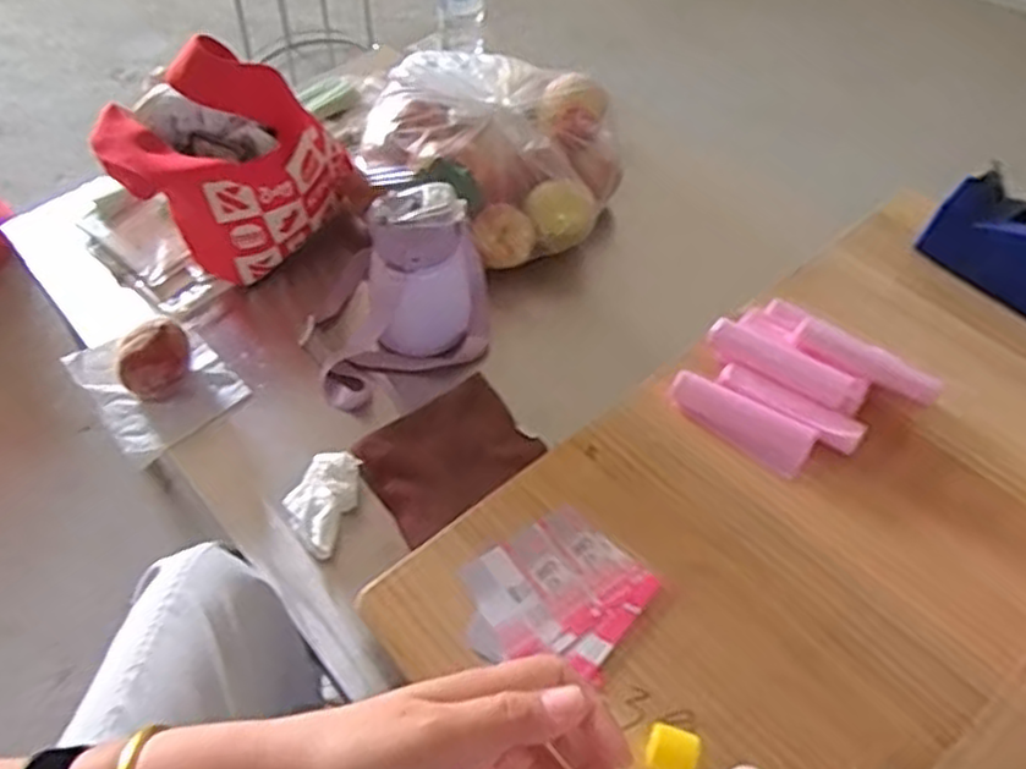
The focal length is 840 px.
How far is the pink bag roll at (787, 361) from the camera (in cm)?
74.6
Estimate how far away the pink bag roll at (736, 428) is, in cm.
73.6
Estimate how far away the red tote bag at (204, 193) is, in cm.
94.9
